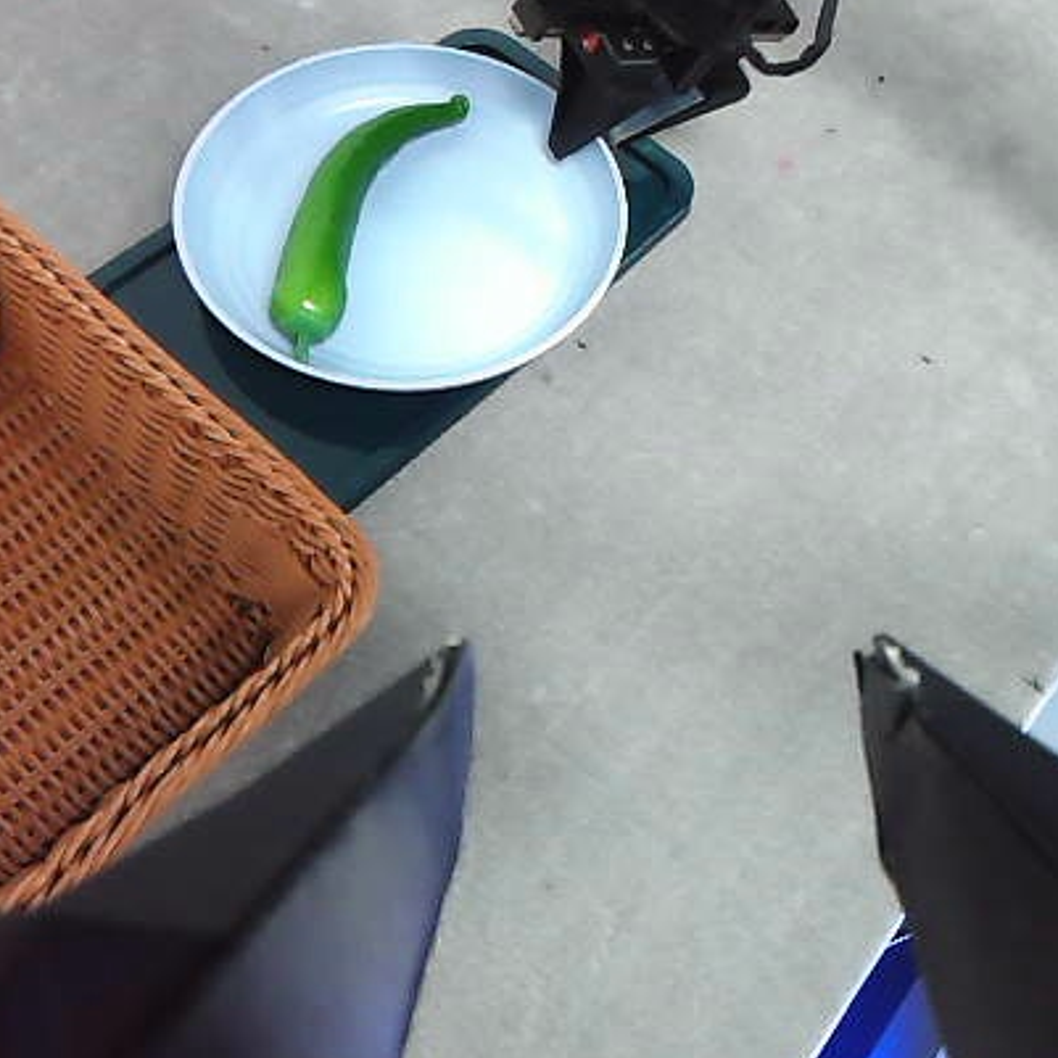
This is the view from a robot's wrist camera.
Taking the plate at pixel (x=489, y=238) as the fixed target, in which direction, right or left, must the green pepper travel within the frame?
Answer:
Right.
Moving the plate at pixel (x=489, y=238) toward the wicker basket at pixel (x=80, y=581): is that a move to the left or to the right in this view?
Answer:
Left.
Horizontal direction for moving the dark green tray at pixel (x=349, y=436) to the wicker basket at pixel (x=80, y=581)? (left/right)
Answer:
Left.
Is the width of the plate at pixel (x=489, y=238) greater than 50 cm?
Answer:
No.
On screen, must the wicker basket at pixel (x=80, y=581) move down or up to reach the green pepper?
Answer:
Up.
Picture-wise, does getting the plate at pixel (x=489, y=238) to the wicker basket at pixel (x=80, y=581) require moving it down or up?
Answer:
Down.
